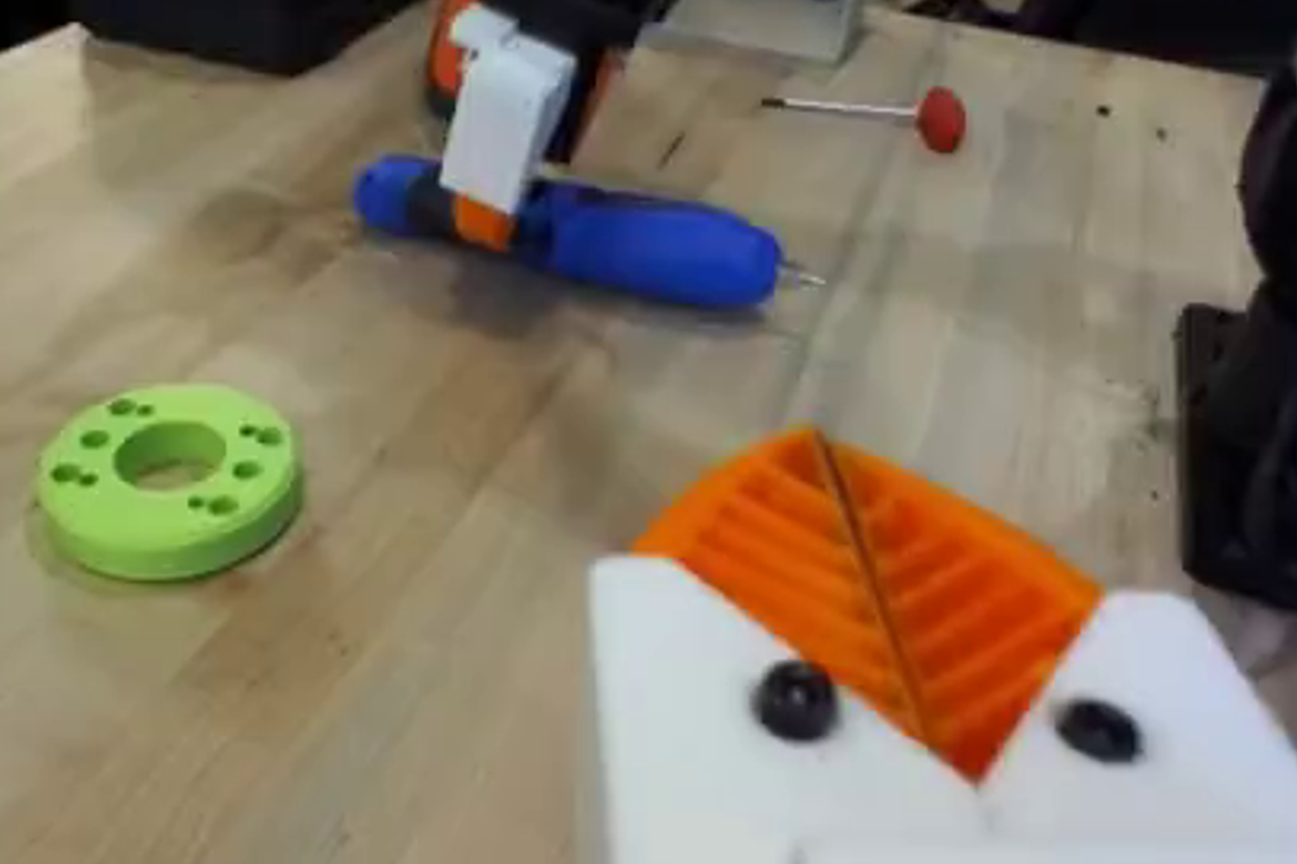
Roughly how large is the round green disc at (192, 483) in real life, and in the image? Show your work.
Real size ≈ 8.7 cm
Endpoints: (36, 483), (297, 483)
Size in pixels = 297 − 36 = 261 px
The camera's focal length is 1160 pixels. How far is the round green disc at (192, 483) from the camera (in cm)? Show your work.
Depth = focal length × real size ÷ size in pixels = 1160 × 8.7 ÷ 261 = 38.7 cm
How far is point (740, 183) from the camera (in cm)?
65.2
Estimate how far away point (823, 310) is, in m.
0.550
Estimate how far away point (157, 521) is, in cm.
37.8
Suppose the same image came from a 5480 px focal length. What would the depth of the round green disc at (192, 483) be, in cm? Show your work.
Depth = focal length × real size ÷ size in pixels = 5480 × 8.7 ÷ 261 = 182.7 cm
